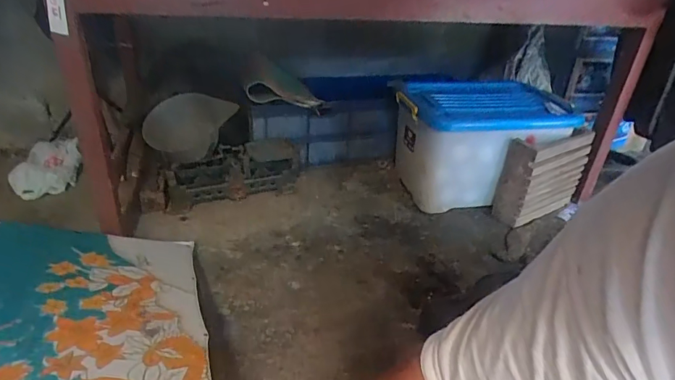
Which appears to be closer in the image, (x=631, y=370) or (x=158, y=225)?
(x=631, y=370)

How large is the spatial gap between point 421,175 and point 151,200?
2.902 feet

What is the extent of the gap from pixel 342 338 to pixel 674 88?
3.846 ft

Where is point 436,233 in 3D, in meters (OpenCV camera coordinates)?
(0.321, 0.142, 1.429)

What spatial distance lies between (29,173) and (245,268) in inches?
33.79

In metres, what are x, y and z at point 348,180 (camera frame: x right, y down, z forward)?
(0.041, -0.035, 1.724)

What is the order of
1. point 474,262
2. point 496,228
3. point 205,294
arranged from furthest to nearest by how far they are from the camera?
1. point 496,228
2. point 474,262
3. point 205,294

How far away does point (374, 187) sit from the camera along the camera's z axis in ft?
5.806

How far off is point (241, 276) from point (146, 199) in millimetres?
451

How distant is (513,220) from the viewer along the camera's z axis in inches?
57.03

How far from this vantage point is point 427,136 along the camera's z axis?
1.371 metres

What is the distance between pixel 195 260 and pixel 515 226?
0.998 m

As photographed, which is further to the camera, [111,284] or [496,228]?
[496,228]

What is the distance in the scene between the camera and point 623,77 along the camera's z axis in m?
1.343

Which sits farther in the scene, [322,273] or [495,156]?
[495,156]

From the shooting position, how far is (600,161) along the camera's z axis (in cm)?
153.0

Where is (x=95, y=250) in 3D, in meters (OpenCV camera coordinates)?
(-0.580, 0.145, 1.055)

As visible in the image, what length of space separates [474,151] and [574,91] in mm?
560

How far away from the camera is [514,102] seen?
60.16 inches

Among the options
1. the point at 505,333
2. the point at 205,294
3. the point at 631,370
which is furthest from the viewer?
the point at 205,294

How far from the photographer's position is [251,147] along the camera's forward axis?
158.7cm

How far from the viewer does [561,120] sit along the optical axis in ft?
4.618

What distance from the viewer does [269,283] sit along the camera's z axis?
3.903 feet
